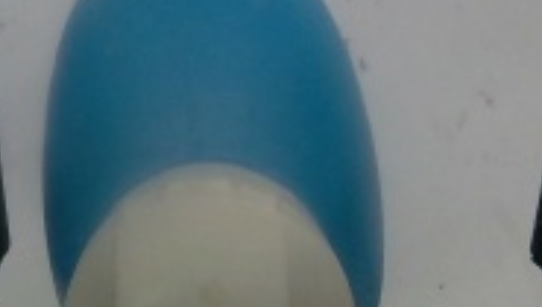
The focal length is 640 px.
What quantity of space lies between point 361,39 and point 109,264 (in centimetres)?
19.9

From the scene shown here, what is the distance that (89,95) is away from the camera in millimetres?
92

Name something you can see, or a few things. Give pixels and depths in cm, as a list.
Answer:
- blue bottle (215, 173): 7.6 cm

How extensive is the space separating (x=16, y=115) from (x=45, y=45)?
31mm

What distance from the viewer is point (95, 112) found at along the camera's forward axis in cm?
9.0

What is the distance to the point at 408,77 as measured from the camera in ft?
0.85

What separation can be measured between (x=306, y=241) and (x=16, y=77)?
0.21 metres

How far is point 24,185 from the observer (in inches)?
10.02

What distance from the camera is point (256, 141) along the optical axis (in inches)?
3.35

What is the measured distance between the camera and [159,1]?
97 mm

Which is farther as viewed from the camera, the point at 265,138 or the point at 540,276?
the point at 540,276

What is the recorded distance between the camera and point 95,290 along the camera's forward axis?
7.1 centimetres

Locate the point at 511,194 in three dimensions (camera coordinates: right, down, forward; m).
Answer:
(0.097, 0.016, 0.272)

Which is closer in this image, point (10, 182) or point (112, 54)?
point (112, 54)

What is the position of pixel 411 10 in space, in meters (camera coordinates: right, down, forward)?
(0.055, -0.057, 0.253)

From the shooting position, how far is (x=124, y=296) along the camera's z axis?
0.223 feet

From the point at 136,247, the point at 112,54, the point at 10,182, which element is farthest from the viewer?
the point at 10,182

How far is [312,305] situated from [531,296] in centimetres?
24.1
